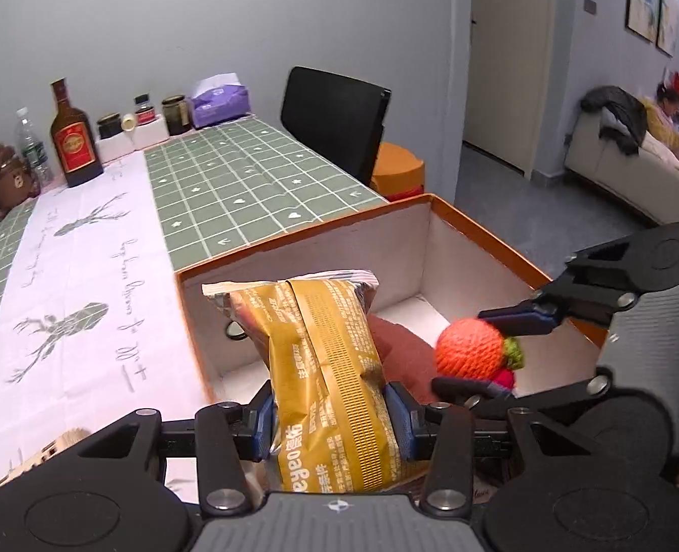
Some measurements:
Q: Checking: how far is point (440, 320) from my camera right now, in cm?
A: 34.7 centimeters from the camera.
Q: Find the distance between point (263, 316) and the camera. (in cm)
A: 13.9 centimeters.
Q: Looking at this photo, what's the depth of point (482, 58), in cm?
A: 214.5 centimeters, roughly.
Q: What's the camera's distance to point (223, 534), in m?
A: 0.048 meters from the camera.
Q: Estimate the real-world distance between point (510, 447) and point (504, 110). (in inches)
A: About 103.3 inches, straight-line.
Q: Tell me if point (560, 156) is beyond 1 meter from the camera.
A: yes
